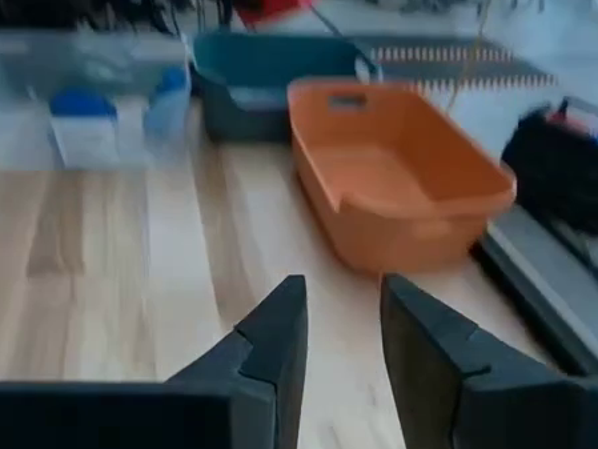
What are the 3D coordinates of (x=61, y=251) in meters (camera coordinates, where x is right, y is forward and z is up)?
(-0.183, 0.335, -0.021)

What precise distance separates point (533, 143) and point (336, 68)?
1606mm

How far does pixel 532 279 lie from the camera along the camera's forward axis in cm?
34.8

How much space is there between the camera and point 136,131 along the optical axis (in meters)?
0.393

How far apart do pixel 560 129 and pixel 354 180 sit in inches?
66.57

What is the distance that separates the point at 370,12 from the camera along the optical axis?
164.81 inches

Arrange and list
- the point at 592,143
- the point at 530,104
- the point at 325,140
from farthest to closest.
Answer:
the point at 530,104 > the point at 592,143 > the point at 325,140

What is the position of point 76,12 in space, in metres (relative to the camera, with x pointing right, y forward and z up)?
(-0.243, 0.470, 0.231)

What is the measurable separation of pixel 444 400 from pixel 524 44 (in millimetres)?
4729

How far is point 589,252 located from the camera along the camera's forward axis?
1.788 meters

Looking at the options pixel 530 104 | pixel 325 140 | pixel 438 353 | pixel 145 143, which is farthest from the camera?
pixel 530 104

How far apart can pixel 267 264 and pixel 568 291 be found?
64.17 inches

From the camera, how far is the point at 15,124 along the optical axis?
1.232 ft

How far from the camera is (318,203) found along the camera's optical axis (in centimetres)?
37.6

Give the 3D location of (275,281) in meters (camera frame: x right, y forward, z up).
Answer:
(-0.019, 0.338, -0.044)

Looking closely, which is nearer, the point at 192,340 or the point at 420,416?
the point at 420,416

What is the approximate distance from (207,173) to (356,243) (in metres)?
0.183

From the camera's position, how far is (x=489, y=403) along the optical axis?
0.053m

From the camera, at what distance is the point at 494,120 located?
2.657 metres

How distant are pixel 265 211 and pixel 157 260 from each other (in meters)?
0.109

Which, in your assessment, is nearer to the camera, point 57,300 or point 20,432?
point 20,432

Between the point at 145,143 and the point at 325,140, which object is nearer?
the point at 145,143

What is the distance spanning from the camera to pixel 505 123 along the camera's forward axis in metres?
2.643
